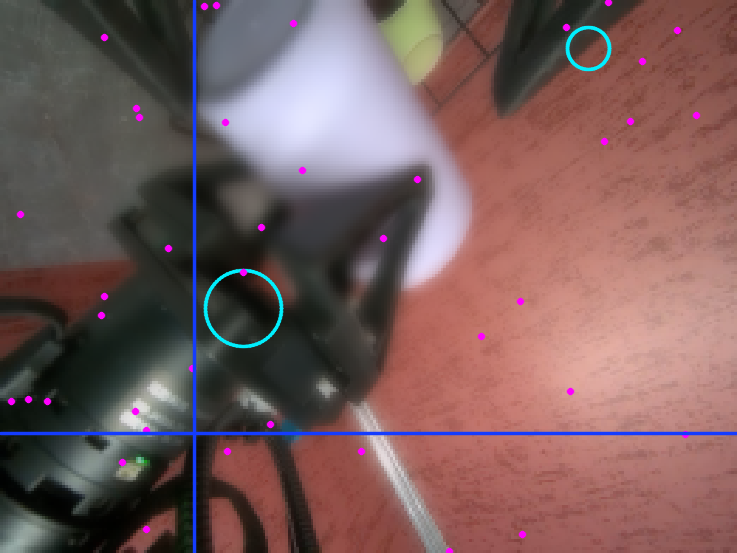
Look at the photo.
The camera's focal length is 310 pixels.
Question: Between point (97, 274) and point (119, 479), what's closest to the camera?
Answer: point (119, 479)

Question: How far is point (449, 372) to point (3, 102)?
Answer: 28.5 inches

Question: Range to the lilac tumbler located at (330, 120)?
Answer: 3.9 inches

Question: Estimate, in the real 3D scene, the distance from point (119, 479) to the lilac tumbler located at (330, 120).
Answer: 4.8 inches

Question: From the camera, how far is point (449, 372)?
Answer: 26.2 inches

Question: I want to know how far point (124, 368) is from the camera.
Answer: 3.3 inches

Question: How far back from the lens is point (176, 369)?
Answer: 3.5 inches

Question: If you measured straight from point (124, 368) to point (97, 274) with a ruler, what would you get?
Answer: 24.3 inches

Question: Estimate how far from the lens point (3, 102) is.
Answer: 10.0 inches

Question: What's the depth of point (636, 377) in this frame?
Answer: 19.7 inches

